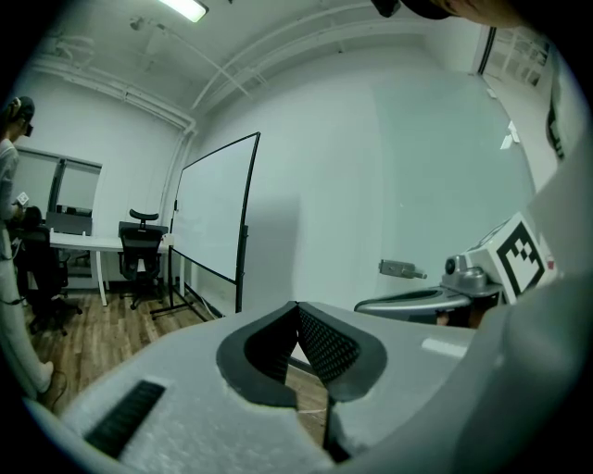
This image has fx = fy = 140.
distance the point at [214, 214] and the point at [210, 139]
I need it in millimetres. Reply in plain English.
As the crow flies, the point at [214, 214] to the point at [210, 139] is 2297 mm.
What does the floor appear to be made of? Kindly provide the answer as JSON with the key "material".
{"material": "wood or wood-look planks"}
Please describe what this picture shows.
The picture is a wide-angle view over a gripper with dark, textured fingers in a white-walled room containing a freestanding board, a desk, office chairs and a person at the left edge.
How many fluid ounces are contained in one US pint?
16 US fluid ounces
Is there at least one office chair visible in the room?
Yes, there is.
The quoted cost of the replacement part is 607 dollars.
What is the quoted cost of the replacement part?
607 dollars
